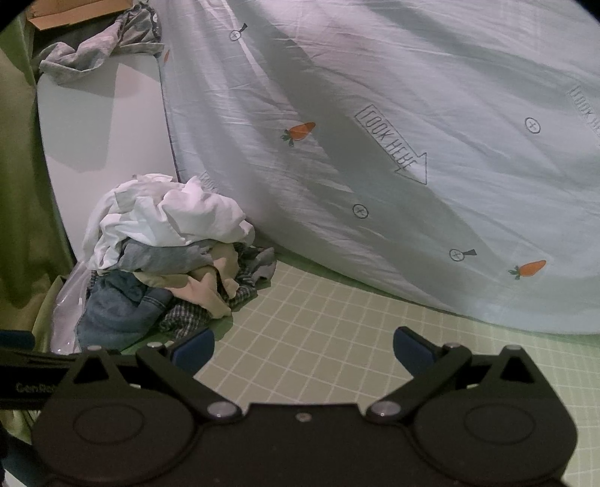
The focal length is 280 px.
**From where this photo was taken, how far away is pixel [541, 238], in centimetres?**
About 34.5 cm

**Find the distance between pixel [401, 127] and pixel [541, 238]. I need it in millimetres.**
About 301 mm

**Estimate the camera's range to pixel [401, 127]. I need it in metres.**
About 0.362 m

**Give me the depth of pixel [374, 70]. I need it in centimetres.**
About 33.6 cm

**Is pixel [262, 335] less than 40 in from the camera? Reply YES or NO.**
YES

